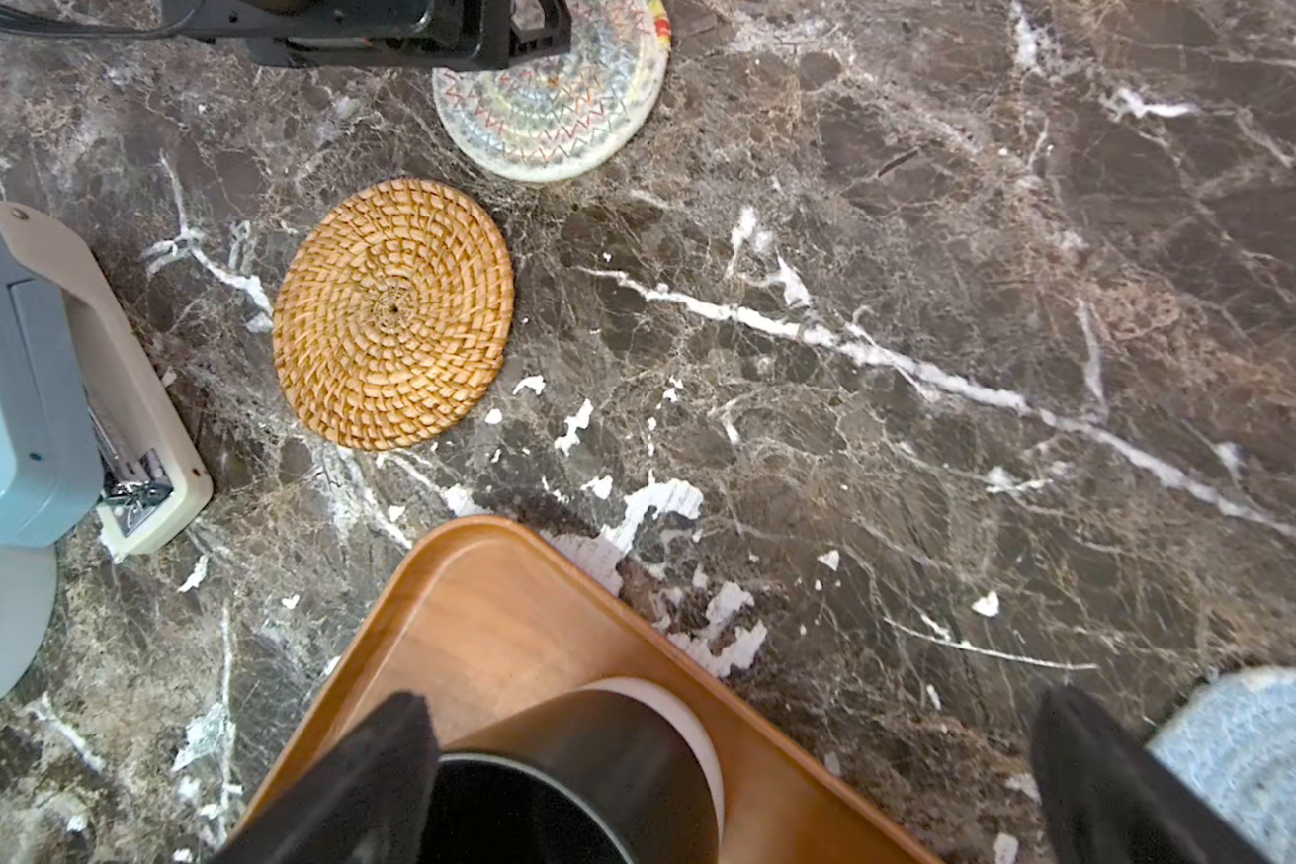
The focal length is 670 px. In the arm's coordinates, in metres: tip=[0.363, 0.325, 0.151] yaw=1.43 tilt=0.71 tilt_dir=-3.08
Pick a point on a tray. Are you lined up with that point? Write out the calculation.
Tray: pixel (493, 629)
Going straight down, the gripper lands at: (794, 600)
Gap right in the image ≈ -0.109 m
Gap up in the image ≈ -0.009 m
Image right, in the arm's axes = (cos(yaw), sin(yaw)) = (cos(1.43), sin(1.43)) = (0.140, 0.990)
Image up, in the arm's axes = (-sin(yaw), cos(yaw)) = (-0.990, 0.140)
Move = gap right · image right + gap up · image up = -0.109 · (0.140, 0.990) + (-0.009) · (-0.990, 0.140) = (-0.006, -0.109) m
Goal = tip + move = (0.363, 0.325) + (-0.006, -0.109) = (0.357, 0.216) m
Distance to move = √((-0.006)² + (-0.109)²) = 0.109 m
Lined up (within 0.02 m)? 0.109 ≥ 0.02, so no
